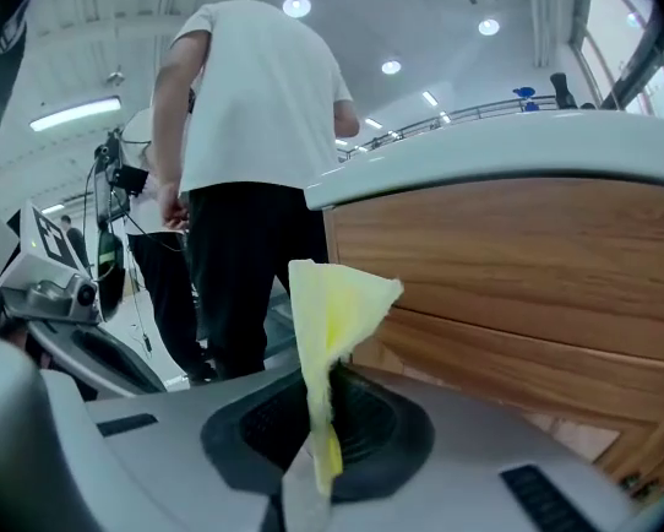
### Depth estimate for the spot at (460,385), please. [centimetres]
9.1 centimetres

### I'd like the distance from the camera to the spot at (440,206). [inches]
3.1 inches

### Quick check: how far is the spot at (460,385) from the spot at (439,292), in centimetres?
6.5 centimetres

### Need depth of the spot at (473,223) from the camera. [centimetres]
7.0 centimetres

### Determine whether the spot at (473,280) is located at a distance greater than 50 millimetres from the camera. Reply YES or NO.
YES

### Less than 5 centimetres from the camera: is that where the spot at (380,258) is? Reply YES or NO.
NO

